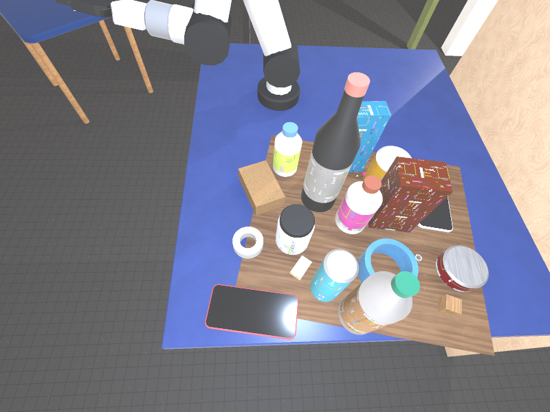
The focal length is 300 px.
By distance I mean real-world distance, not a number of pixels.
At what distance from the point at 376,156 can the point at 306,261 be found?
9.79 inches

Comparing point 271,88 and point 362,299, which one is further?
point 271,88

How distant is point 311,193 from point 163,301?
0.831 metres

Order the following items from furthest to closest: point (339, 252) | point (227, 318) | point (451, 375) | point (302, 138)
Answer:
point (451, 375)
point (302, 138)
point (227, 318)
point (339, 252)

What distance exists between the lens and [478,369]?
1.072 metres

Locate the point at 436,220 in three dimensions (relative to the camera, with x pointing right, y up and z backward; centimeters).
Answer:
(34.6, -3.0, -63.4)

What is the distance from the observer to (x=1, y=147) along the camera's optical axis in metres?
1.447

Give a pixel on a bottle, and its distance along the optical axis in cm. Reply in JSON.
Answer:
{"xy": [287, 150], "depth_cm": 60.2}

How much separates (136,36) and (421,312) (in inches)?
89.16

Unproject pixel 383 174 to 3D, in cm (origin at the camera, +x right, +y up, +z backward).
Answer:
(21.1, 6.2, -57.7)

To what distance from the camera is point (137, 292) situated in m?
1.141

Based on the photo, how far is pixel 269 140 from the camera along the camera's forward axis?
0.733 meters

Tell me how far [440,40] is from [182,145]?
1.987 m

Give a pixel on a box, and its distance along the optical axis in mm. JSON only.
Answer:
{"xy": [261, 187], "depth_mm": 613}

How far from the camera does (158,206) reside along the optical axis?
1.333m

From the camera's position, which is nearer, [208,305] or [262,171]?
[208,305]

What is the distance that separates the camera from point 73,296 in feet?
3.671

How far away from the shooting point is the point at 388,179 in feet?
1.778

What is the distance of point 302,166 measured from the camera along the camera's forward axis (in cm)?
69.6
